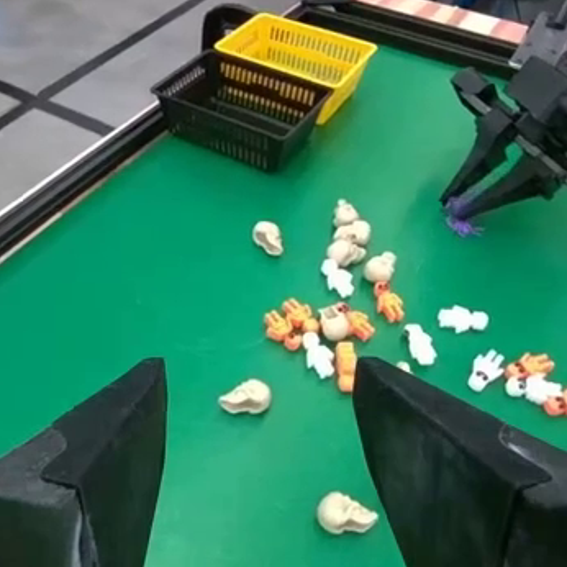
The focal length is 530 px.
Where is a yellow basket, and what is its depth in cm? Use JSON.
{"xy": [322, 56], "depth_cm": 61.1}
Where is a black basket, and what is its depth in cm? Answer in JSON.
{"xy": [236, 122], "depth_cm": 50.0}
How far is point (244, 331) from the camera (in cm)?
40.1
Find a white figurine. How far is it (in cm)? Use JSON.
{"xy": [343, 517], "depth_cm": 30.5}
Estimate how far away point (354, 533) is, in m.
0.311
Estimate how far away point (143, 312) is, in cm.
41.2
